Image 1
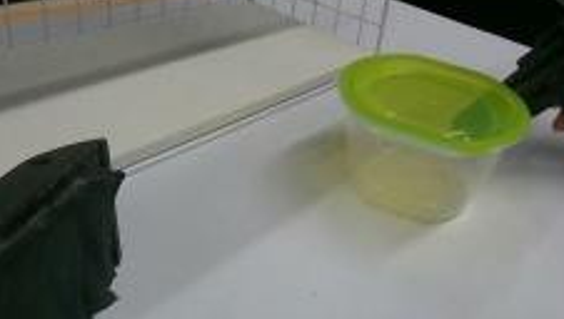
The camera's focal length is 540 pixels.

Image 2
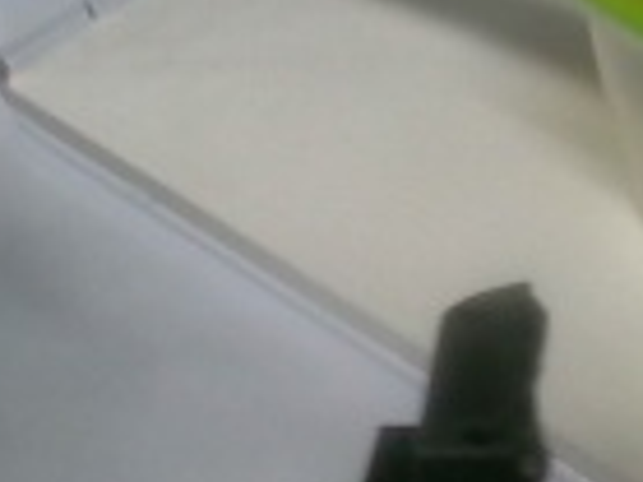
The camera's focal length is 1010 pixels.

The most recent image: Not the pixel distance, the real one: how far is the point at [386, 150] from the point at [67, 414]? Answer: 8.4 cm
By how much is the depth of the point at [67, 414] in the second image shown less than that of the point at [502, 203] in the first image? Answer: 11.1 cm
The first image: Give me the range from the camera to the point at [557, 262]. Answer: 27.7 cm
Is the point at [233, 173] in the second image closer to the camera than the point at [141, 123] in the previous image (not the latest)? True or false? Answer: True
